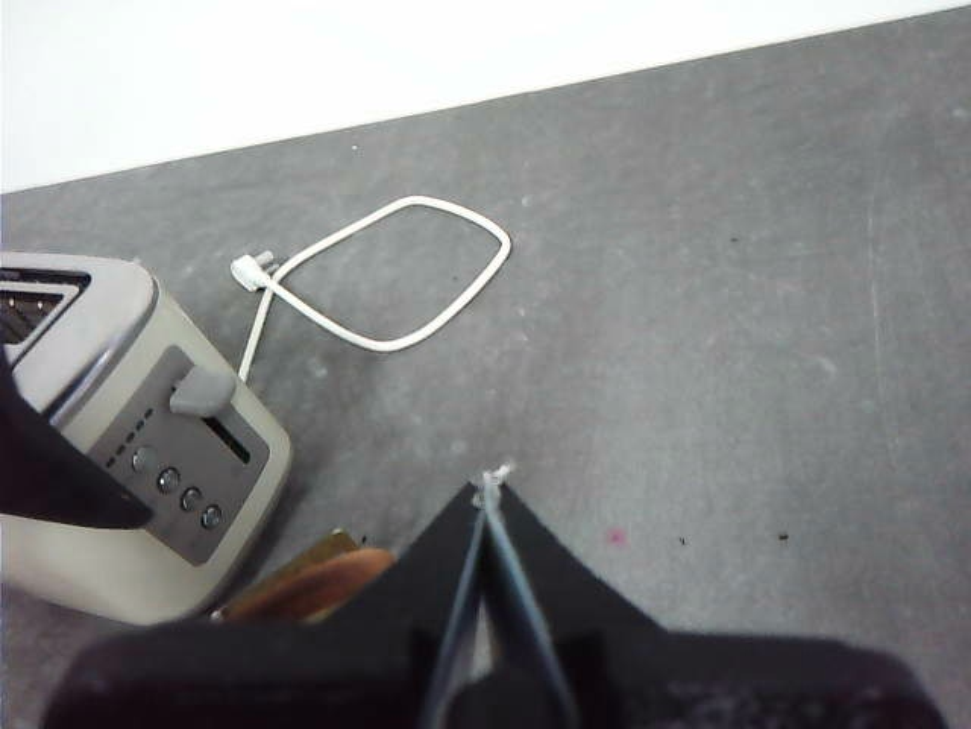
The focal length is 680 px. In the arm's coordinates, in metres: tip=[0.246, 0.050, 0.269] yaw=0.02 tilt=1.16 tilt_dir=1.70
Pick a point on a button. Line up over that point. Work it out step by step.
Button: pixel (170, 477)
Spot straight below the gripper: below the picture
Error right in the picture ≈ -0.214 m
Error up in the picture ≈ 0.136 m
Picture right, in the arm's axes = (cos(yaw), sin(yaw)) = (cos(0.02), sin(0.02)) = (1.000, 0.020)
Picture up, in the arm's axes = (-sin(yaw), cos(yaw)) = (-0.020, 1.000)
Move = error right · picture right + error up · picture up = -0.214 · (1.000, 0.020) + 0.136 · (-0.020, 1.000) = (-0.217, 0.132) m
Target = tip + move = (0.246, 0.050) + (-0.217, 0.132) = (0.029, 0.182) m
Length of the move = √((-0.217)² + 0.132²) = 0.254 m
Lined up to begin with (within 0.02 m)? 0.254 ≥ 0.02, so no
